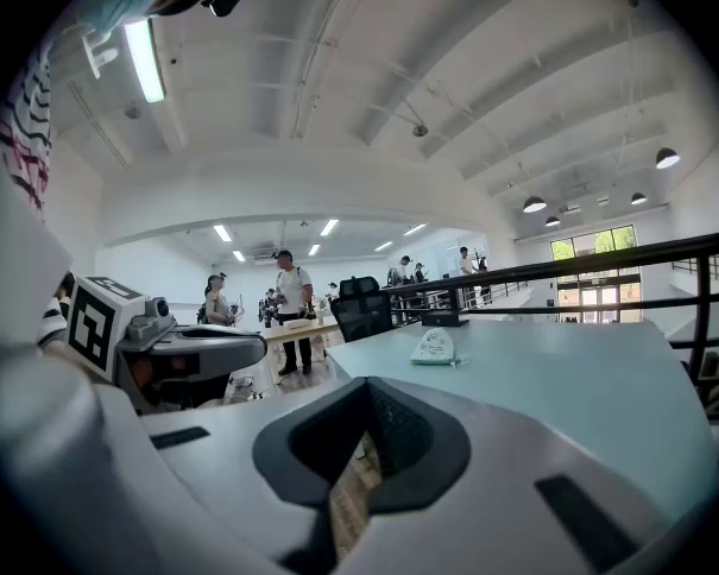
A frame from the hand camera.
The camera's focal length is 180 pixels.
### Does pixel (494, 174) appear closer to the camera than pixel (359, 218) in this picture? (Y/N)
N

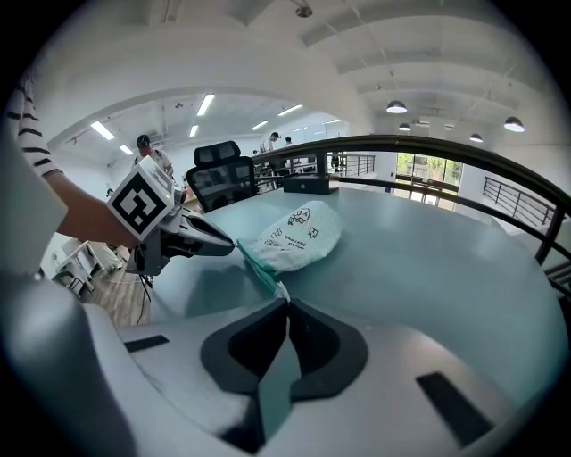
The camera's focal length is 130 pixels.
### Does pixel (181, 173) appear closer to the camera than pixel (390, 323) in this picture? (Y/N)
N

